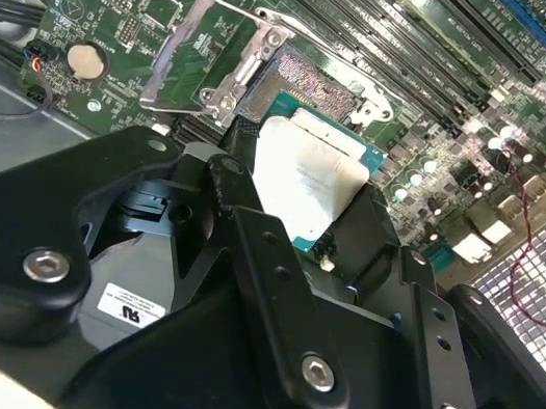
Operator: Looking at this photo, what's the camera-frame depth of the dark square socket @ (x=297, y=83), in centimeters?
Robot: 23.9 cm
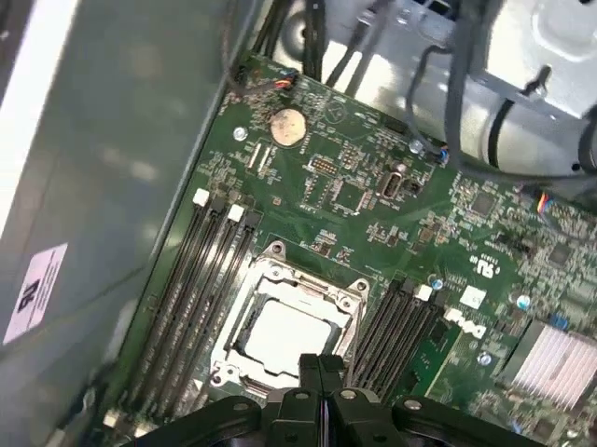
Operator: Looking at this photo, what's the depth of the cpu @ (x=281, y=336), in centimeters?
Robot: 22.5 cm
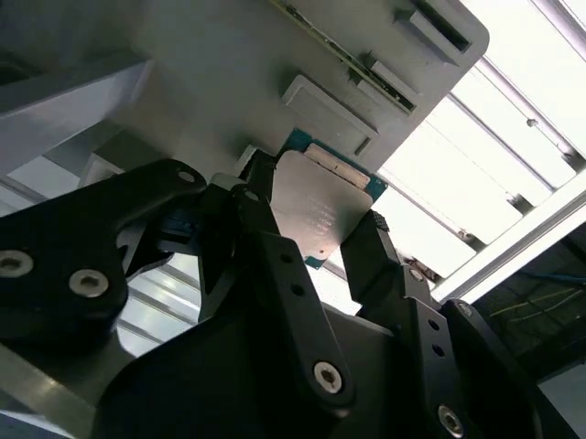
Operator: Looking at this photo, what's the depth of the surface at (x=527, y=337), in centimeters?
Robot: 143.5 cm
